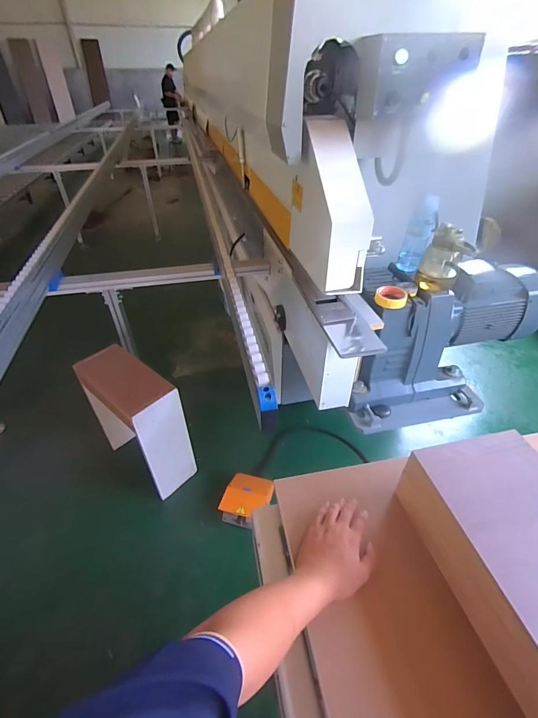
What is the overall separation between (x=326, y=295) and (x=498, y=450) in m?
0.614

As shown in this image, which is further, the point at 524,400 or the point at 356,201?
the point at 524,400

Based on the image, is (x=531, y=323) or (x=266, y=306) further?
(x=266, y=306)

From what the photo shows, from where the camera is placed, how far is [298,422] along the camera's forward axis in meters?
1.840

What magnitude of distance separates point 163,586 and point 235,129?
88.29 inches

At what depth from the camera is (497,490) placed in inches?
20.39

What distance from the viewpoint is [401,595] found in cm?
50.5

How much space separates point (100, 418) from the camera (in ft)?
5.400

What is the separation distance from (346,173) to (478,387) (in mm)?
1756

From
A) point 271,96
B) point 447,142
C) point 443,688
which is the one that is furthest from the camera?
point 447,142

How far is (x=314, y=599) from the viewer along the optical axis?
455mm

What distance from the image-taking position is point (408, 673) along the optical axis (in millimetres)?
457

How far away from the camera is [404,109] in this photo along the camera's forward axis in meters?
0.853

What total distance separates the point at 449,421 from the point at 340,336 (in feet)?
3.915

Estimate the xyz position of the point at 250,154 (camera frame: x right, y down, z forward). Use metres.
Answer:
(-0.099, -1.110, 1.919)

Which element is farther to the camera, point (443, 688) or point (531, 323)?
point (531, 323)

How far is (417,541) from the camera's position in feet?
1.881

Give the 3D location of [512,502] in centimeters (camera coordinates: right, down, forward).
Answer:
(34.5, 20.3, 50.2)

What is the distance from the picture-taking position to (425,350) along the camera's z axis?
117.6 centimetres

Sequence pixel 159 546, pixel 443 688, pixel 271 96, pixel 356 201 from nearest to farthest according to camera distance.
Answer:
pixel 443 688
pixel 356 201
pixel 271 96
pixel 159 546

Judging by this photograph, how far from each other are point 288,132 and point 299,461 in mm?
1421

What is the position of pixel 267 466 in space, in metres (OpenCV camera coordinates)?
(-0.007, 0.534, 1.760)

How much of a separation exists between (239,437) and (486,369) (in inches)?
64.85
